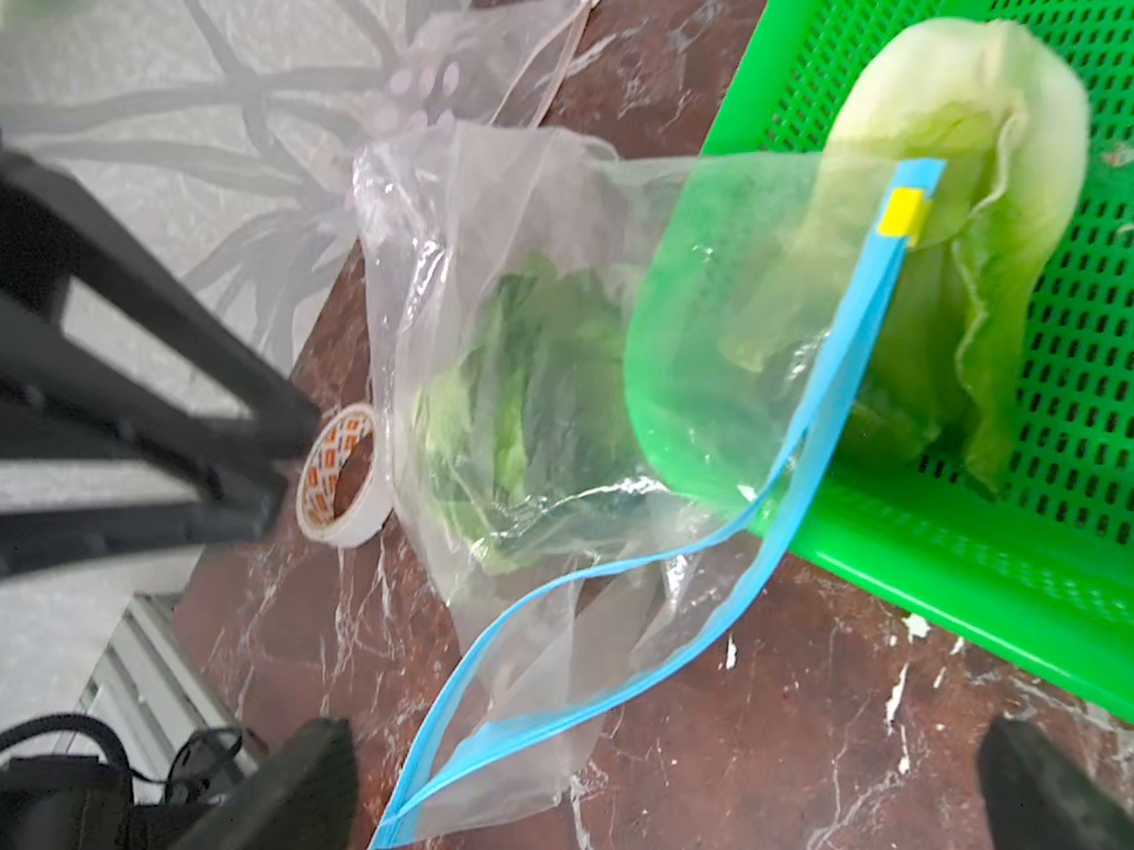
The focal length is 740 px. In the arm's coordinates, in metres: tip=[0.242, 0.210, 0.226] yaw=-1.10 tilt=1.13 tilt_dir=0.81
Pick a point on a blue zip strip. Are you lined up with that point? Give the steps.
Blue zip strip: at (861, 311)
Spot straight below the gripper: (1041, 802)
Error right in the picture ≈ 0.006 m (as if seen from straight overhead; perspective puts the point's pixel left of the landing spot)
Error up in the picture ≈ 0.109 m
Picture right, in the arm's axes = (cos(yaw), sin(yaw)) = (cos(-1.10), sin(-1.10)) = (0.454, -0.891)
Picture up, in the arm's axes = (-sin(yaw), cos(yaw)) = (0.891, 0.454)
Move = error right × picture right + error up × picture up = 0.006 × (0.454, -0.891) + 0.109 × (0.891, 0.454) = (0.100, 0.044) m
New position = tip + move = (0.242, 0.210) + (0.100, 0.044) = (0.342, 0.254) m
Distance to move = √(0.100² + 0.044²) = 0.109 m
Lined up (within 0.02 m)? 0.109 ≥ 0.02, so no
